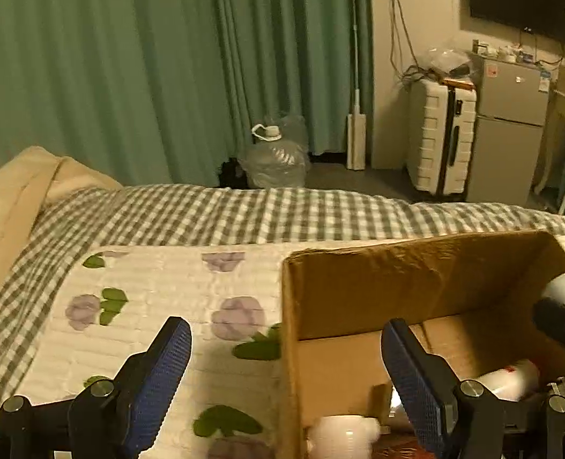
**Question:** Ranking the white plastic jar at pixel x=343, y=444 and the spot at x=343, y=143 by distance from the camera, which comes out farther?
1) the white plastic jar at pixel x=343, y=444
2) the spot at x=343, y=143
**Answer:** 2

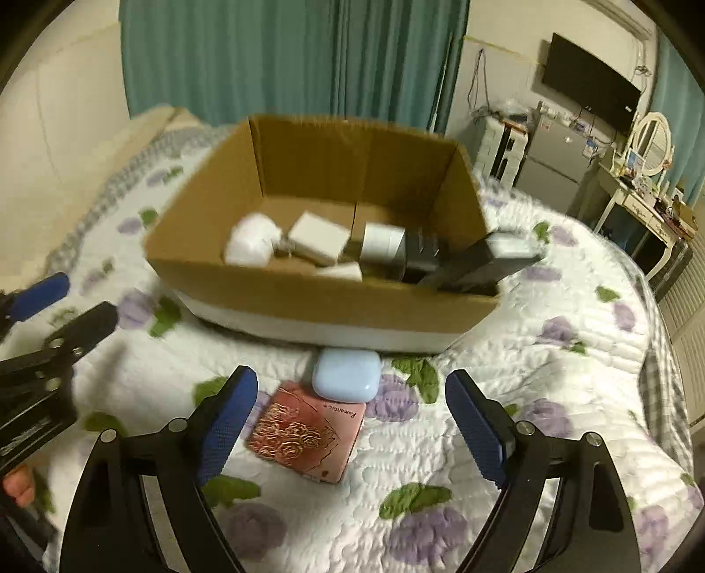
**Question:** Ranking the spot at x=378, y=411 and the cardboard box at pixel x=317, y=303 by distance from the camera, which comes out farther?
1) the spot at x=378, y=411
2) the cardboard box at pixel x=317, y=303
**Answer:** 1

